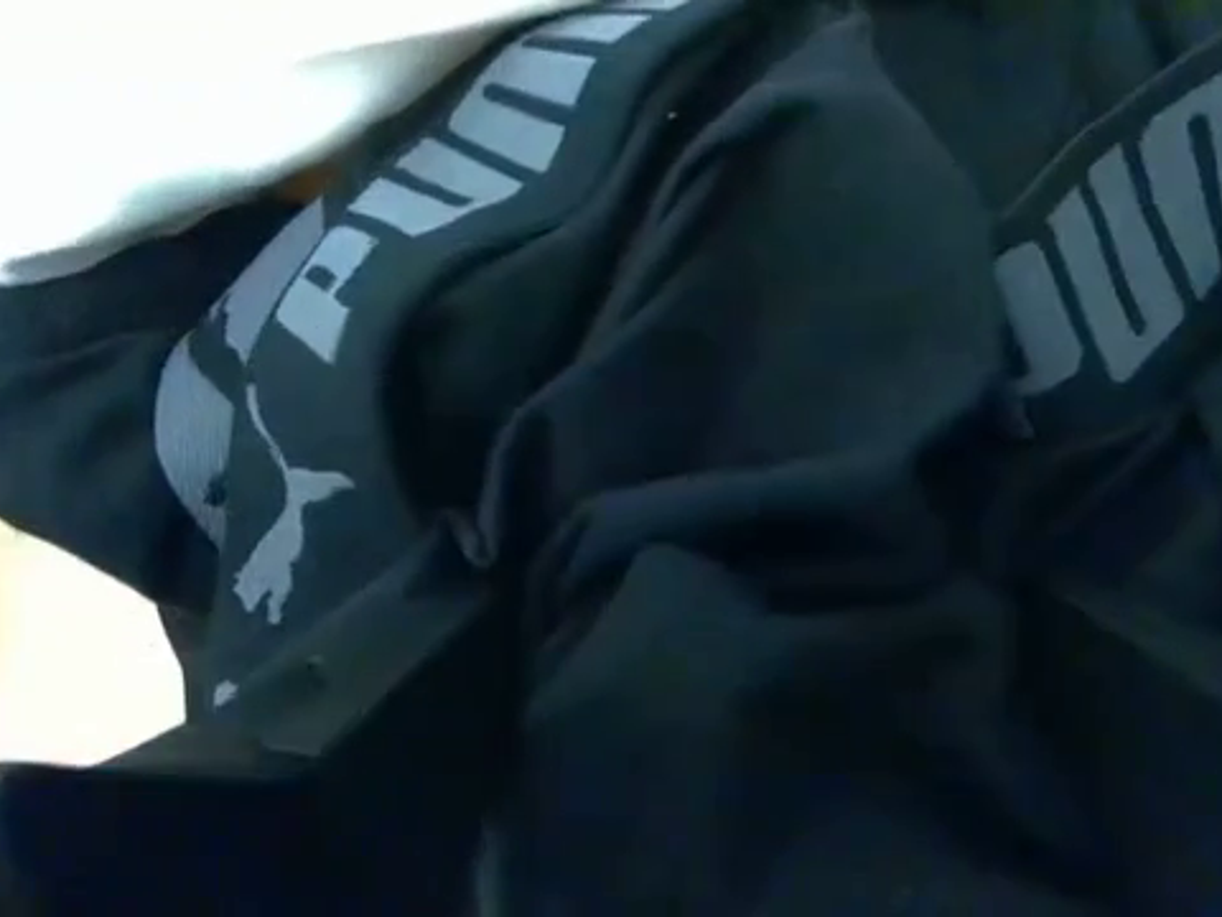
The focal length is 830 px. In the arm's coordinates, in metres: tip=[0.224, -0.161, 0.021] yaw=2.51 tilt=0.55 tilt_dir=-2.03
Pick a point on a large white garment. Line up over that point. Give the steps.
Large white garment: at (85, 118)
Where the gripper would land: (769, 610)
Gap right in the image ≈ -0.087 m
Gap up in the image ≈ 0.064 m
Image right, in the arm's axes = (cos(yaw), sin(yaw)) = (cos(2.51), sin(2.51)) = (-0.807, 0.590)
Image up, in the arm's axes = (-sin(yaw), cos(yaw)) = (-0.590, -0.807)
Move = gap right * image right + gap up * image up = -0.087 * (-0.807, 0.590) + 0.064 * (-0.590, -0.807) = (0.032, -0.103) m
New position = tip + move = (0.224, -0.161) + (0.032, -0.103) = (0.256, -0.264) m
Distance to move = sqrt(0.032^2 + (-0.103)^2) = 0.108 m
Lined up already (within 0.02 m)? 0.108 >= 0.02, so no
